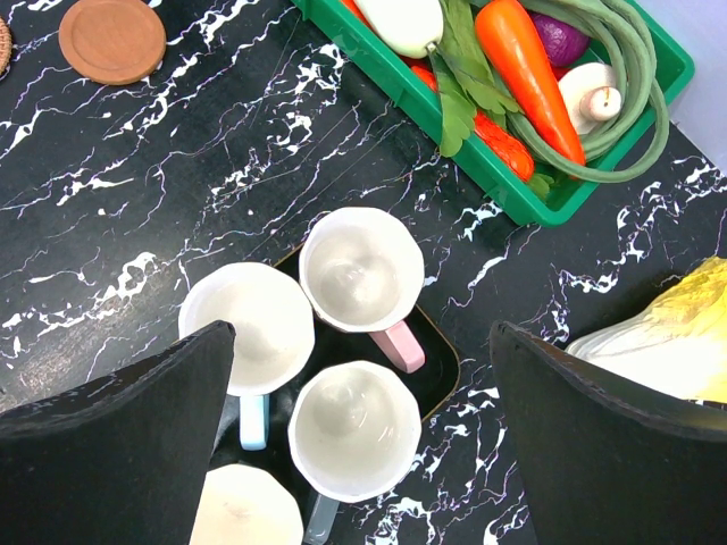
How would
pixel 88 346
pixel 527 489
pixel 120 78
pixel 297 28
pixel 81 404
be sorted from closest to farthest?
pixel 81 404, pixel 527 489, pixel 88 346, pixel 120 78, pixel 297 28

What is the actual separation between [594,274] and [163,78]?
1.508 ft

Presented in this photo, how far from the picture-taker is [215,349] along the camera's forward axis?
13.0 centimetres

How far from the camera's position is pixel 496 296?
16.84 inches

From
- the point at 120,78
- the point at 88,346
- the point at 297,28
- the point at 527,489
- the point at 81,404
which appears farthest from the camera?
the point at 297,28

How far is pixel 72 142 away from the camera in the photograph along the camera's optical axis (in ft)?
1.27

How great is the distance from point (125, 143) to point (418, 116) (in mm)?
269

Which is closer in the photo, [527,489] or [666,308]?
[527,489]

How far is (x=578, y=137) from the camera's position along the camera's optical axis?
0.40 meters

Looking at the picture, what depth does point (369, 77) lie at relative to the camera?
44.4cm

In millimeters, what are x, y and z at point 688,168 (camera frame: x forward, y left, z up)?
(490, -358, 121)

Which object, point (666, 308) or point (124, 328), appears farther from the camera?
point (666, 308)

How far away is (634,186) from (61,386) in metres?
0.58

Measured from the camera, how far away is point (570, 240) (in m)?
0.45

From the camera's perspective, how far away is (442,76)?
1.241 ft

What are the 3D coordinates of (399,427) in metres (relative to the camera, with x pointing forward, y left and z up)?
(0.290, -0.020, -0.098)

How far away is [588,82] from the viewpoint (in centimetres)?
41.8

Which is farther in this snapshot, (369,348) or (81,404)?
(369,348)

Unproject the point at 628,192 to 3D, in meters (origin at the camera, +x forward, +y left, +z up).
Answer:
(0.472, -0.279, 0.091)

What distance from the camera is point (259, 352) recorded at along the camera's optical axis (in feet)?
0.91

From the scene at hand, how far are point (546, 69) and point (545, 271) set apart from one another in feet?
0.61

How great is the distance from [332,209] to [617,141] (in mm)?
274

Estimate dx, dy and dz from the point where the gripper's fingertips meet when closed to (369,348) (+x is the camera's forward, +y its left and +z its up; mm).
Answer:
(246, -3, -43)

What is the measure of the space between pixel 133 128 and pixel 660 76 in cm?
52.3

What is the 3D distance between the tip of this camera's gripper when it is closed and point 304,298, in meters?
0.14

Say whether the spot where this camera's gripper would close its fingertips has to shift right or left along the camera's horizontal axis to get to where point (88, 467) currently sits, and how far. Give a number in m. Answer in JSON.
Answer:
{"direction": "left", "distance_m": 0.043}

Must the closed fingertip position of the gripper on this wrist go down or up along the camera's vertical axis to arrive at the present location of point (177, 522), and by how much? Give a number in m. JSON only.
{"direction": "down", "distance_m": 0.039}
